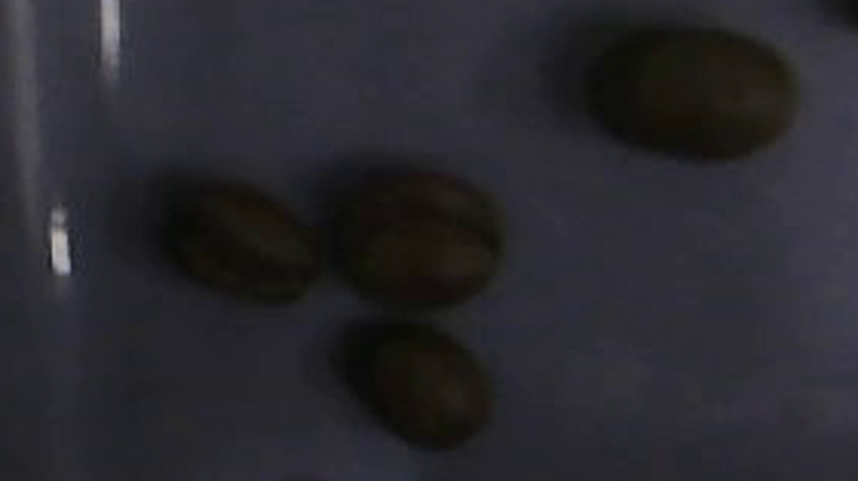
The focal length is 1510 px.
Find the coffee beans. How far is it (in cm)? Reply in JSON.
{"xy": [412, 246], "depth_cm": 9.5}
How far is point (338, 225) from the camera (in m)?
0.097
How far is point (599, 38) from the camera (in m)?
0.093
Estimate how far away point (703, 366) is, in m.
0.103
